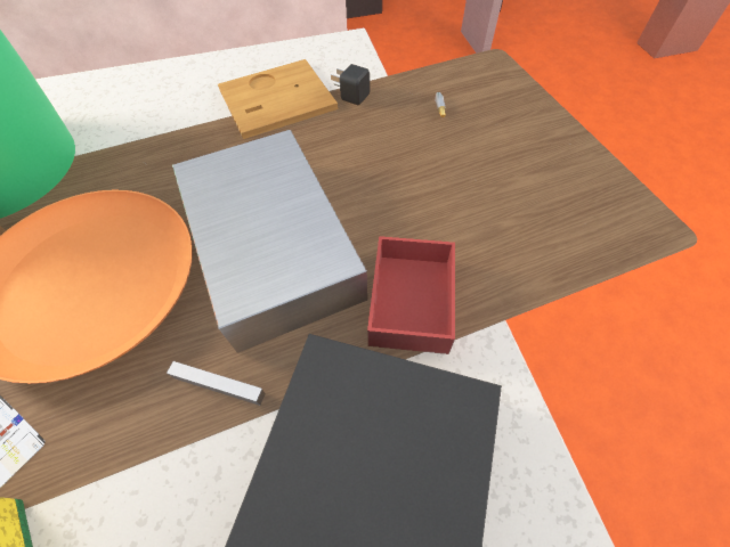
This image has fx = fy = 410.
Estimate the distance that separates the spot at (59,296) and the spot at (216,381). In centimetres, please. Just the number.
16
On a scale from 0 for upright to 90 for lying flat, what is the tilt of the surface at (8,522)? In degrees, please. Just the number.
0
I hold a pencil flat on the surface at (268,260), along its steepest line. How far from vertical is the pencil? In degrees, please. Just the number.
90
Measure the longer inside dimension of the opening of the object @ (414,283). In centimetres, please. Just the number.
8
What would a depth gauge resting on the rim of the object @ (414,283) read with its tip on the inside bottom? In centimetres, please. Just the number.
3
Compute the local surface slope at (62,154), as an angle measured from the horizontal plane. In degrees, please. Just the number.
85
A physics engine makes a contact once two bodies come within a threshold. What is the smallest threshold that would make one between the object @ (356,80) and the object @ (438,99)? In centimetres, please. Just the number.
8
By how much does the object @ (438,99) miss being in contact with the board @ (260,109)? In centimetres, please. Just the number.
11
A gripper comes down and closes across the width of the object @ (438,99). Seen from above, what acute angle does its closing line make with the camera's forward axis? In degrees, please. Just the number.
87
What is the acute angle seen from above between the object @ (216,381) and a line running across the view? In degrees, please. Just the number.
17
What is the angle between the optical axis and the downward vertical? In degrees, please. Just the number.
32
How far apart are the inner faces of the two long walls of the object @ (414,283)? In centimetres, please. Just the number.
6
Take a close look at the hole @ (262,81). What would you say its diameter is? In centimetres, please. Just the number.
3
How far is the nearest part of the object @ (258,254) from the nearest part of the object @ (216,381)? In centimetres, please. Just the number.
2
